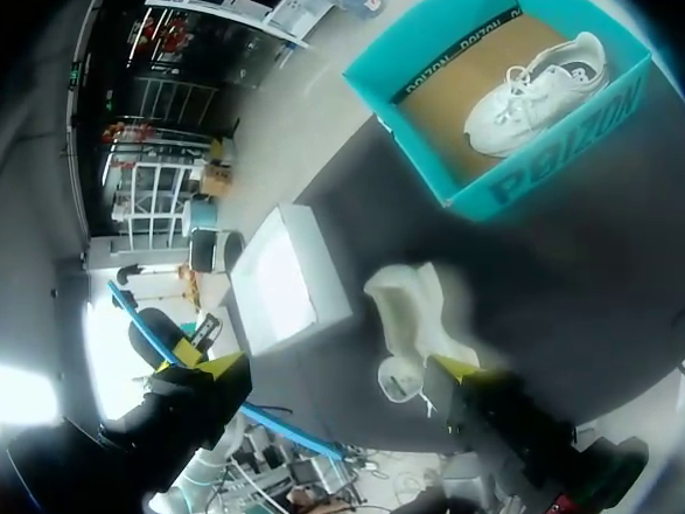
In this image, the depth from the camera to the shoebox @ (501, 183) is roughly 22 cm.
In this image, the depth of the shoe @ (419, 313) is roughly 33 cm.
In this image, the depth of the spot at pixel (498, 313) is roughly 32 cm.
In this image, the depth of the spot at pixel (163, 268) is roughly 388 cm.
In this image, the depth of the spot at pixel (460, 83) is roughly 32 cm.
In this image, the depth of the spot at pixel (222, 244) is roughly 162 cm.
